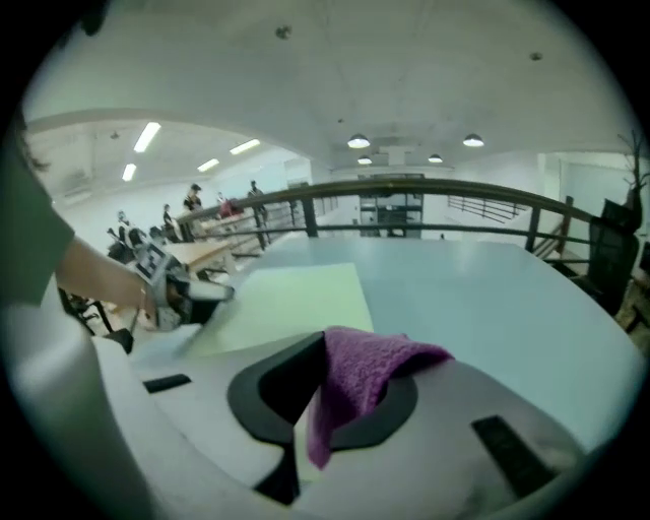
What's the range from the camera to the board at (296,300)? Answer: Somewhere near 25.3 cm.
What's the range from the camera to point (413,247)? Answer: Somewhere near 54.6 cm.
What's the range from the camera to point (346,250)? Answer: Somewhere near 58.3 cm.
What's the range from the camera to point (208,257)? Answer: Somewhere near 79.9 cm.
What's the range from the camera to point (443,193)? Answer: Somewhere near 61.3 cm.
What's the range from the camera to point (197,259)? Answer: Somewhere near 72.6 cm.
